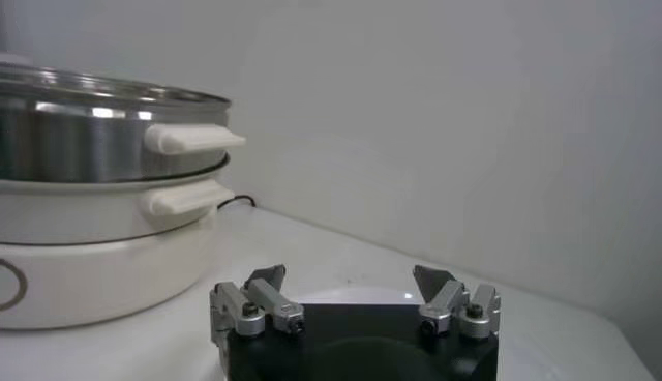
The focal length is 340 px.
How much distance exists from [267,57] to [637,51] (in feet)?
1.84

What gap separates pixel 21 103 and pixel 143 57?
60.6cm

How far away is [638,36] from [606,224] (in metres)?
0.24

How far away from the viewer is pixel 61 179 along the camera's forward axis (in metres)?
0.27

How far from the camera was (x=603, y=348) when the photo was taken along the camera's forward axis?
42.1 centimetres

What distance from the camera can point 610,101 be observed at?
451 mm

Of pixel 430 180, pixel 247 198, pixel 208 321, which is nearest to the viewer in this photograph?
pixel 208 321

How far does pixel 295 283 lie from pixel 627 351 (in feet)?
1.39

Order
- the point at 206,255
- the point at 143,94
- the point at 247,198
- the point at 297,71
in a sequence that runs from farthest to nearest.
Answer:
the point at 247,198 → the point at 297,71 → the point at 143,94 → the point at 206,255

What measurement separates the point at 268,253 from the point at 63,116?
324 millimetres

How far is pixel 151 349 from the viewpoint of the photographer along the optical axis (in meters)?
0.31

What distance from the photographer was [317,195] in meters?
0.65

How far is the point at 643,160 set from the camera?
0.45 meters

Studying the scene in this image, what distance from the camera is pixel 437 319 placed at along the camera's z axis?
146mm

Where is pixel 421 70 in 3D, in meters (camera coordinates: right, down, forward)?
(0.137, -0.195, 0.539)

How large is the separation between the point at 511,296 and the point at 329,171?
1.178 feet

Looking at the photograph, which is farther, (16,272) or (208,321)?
(208,321)

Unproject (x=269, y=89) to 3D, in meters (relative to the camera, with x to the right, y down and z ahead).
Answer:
(-0.126, -0.201, 0.657)

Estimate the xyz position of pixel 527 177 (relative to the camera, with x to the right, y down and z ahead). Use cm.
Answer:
(28.6, -2.5, 50.7)

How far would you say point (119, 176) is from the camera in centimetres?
29.1

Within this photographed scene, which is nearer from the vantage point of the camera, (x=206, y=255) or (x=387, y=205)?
(x=206, y=255)

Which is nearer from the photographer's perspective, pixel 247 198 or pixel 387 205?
pixel 387 205

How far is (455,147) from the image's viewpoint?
21.23 inches
